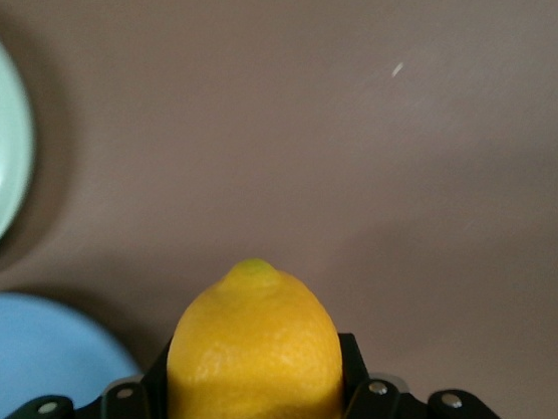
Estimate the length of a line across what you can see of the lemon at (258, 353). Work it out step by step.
Real size ≈ 5.7 cm
Endpoints: (168, 353), (341, 353)
Size in the image = 341 − 168 = 173 px
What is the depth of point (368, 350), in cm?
27.1
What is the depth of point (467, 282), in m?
0.268
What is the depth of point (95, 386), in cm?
25.8
